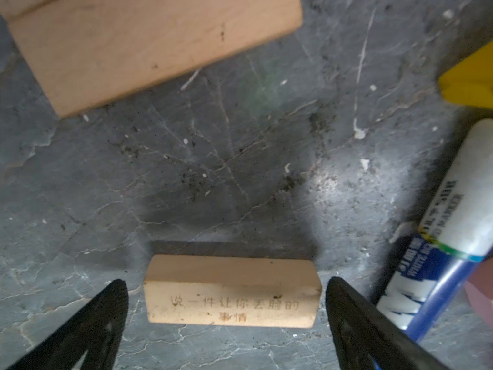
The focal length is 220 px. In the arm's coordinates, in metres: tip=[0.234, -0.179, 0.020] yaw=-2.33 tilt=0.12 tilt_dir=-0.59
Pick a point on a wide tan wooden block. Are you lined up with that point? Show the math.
Wide tan wooden block: pixel (222, 291)
Spot straight below the gripper: (225, 295)
Gap right in the picture ≈ -0.002 m
Gap up in the picture ≈ 0.004 m
Picture right, in the arm's axes = (cos(yaw), sin(yaw)) = (cos(-2.33), sin(-2.33)) = (-0.688, -0.725)
Picture up, in the arm's axes = (-sin(yaw), cos(yaw)) = (0.725, -0.688)
Move = gap right × picture right + gap up × picture up = -0.002 × (-0.688, -0.725) + 0.004 × (0.725, -0.688) = (0.004, -0.001) m
Target = tip + move = (0.234, -0.179) + (0.004, -0.001) = (0.238, -0.180) m
Distance to move = √(0.004² + (-0.001)²) = 0.004 m
Lined up (within 0.02 m)? 0.004 < 0.02, so yes
